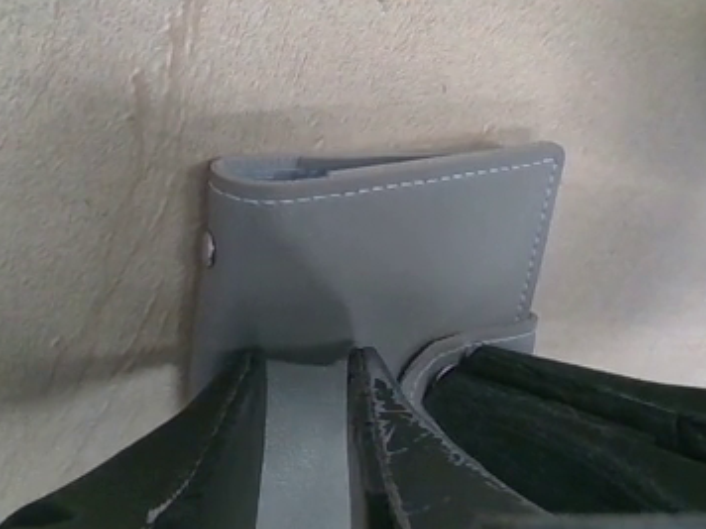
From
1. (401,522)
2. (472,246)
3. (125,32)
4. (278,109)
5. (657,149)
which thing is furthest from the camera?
(657,149)

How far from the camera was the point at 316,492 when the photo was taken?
0.173 metres

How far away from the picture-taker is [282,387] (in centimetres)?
15.5

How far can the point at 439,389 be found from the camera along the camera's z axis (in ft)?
0.558

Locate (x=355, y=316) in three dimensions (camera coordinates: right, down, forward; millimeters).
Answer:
(1, 10, 153)

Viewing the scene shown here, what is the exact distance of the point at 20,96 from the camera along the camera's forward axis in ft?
0.379

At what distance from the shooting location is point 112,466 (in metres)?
0.087

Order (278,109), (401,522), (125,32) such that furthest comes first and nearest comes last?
(278,109)
(125,32)
(401,522)

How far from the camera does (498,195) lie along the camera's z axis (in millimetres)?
157

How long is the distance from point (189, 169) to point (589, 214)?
0.362 ft

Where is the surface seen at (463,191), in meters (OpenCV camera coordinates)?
(0.022, -0.014, 0.151)

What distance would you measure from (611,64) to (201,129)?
0.330ft

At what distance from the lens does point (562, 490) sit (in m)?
0.147

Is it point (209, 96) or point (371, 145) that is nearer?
point (209, 96)

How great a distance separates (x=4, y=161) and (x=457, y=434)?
0.105m

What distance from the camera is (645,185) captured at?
0.205 meters

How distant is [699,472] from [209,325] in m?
0.089

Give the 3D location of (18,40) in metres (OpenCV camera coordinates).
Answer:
(-0.049, -0.033, 0.112)

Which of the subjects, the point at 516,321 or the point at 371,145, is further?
the point at 516,321

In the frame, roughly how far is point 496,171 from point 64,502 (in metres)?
0.105

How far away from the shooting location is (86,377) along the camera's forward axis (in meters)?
0.144
